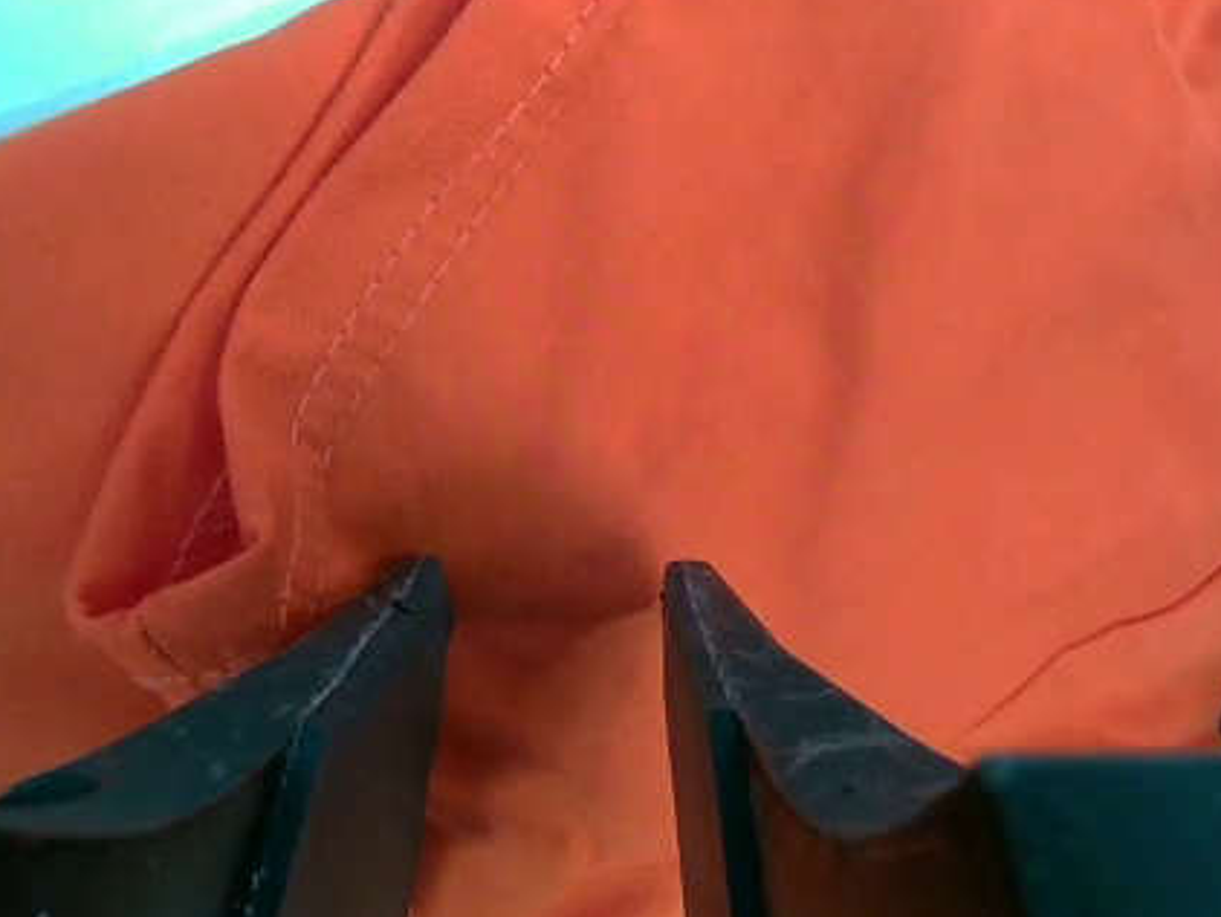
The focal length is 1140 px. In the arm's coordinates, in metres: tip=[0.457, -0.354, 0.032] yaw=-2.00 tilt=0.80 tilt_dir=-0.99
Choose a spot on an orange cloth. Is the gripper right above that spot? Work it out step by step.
Orange cloth: pixel (857, 192)
Going straight down, the gripper lands at: (532, 573)
Offset right in the image ≈ 0.053 m
Offset up in the image ≈ 0.050 m
Image right, in the arm's axes = (cos(yaw), sin(yaw)) = (cos(-2.00), sin(-2.00)) = (-0.416, -0.909)
Image up, in the arm's axes = (-sin(yaw), cos(yaw)) = (0.909, -0.416)
Move = offset right · image right + offset up · image up = 0.053 · (-0.416, -0.909) + 0.050 · (0.909, -0.416) = (0.023, -0.069) m
New position = tip + move = (0.457, -0.354) + (0.023, -0.069) = (0.480, -0.423) m
Length of the move = √(0.023² + (-0.069)²) = 0.073 m
Lined up (within 0.02 m)? 0.073 ≥ 0.02, so no
